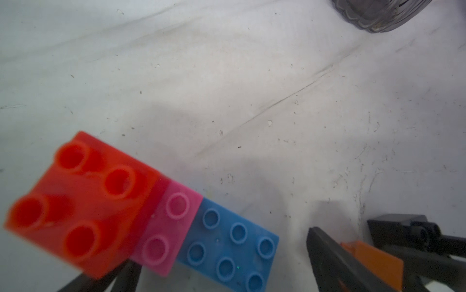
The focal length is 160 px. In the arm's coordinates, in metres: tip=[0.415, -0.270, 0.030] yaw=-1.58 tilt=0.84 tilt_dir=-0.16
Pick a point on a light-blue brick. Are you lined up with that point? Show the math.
Light-blue brick: pixel (232, 242)
Going straight down, the gripper lands at: (229, 236)
Gap right in the picture: about -0.001 m
Gap up in the picture: about -0.001 m
Picture right, in the arm's axes = (cos(yaw), sin(yaw)) = (cos(-1.58), sin(-1.58)) = (-0.009, -1.000)
Picture up, in the arm's axes = (-sin(yaw), cos(yaw)) = (1.000, -0.009)
Move = gap right * picture right + gap up * picture up = -0.001 * (-0.009, -1.000) + (-0.001) * (1.000, -0.009) = (-0.001, 0.001) m
New position = tip + move = (0.415, -0.270) + (-0.001, 0.001) = (0.414, -0.269) m
Distance to move = sqrt((-0.001)^2 + 0.001^2) = 0.001 m
Lined up (within 0.02 m)? 0.001 < 0.02, so yes
